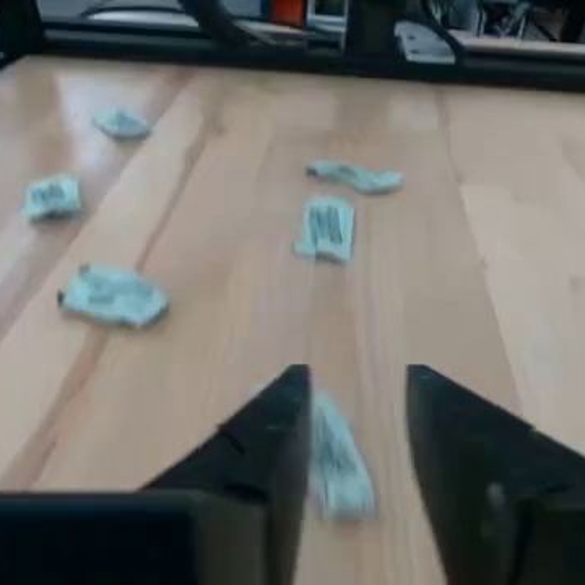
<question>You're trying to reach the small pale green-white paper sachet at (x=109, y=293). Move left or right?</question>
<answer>left</answer>
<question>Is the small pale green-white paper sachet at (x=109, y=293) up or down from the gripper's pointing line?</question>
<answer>down</answer>
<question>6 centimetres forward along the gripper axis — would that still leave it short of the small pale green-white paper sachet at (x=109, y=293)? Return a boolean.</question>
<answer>true</answer>
